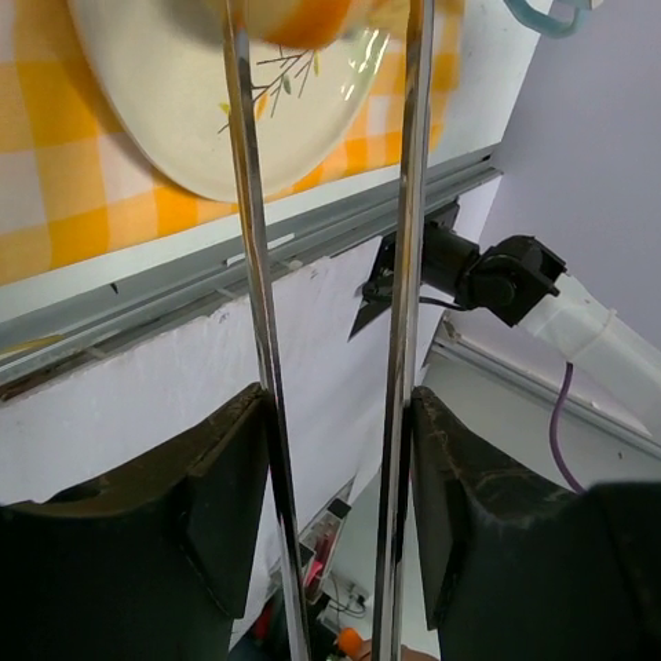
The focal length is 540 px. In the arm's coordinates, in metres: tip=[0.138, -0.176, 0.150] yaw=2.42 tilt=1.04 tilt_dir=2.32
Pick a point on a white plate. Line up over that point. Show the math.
White plate: at (153, 51)
Spot straight below the gripper: (26, 226)
Error right in the picture ≈ 0.071 m
Error up in the picture ≈ 0.031 m
Picture right, in the arm's axes = (cos(yaw), sin(yaw)) = (cos(2.42), sin(2.42)) = (-0.751, 0.661)
Picture up, in the arm's axes = (-sin(yaw), cos(yaw)) = (-0.661, -0.751)
Move = error right × picture right + error up × picture up = 0.071 × (-0.751, 0.661) + 0.031 × (-0.661, -0.751) = (-0.074, 0.024) m
Goal = tip + move = (0.138, -0.176) + (-0.074, 0.024) = (0.064, -0.152) m
Distance to move = √((-0.074)² + 0.024²) = 0.078 m
Lined up before moving (within 0.02 m)? 0.078 ≥ 0.02, so no
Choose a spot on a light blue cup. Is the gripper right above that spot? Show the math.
Light blue cup: at (554, 28)
Spot straight below the gripper: (26, 226)
Error right in the picture ≈ 0.329 m
Error up in the picture ≈ -0.047 m, after correcting for the viewing angle (in raw pixels, the point is above the landing spot)
Picture right, in the arm's axes = (cos(yaw), sin(yaw)) = (cos(2.42), sin(2.42)) = (-0.751, 0.661)
Picture up, in the arm's axes = (-sin(yaw), cos(yaw)) = (-0.661, -0.751)
Move = error right × picture right + error up × picture up = 0.329 × (-0.751, 0.661) + (-0.047) × (-0.661, -0.751) = (-0.216, 0.253) m
Goal = tip + move = (0.138, -0.176) + (-0.216, 0.253) = (-0.078, 0.077) m
Distance to move = √((-0.216)² + 0.253²) = 0.333 m
Lined up (within 0.02 m)? 0.333 ≥ 0.02, so no
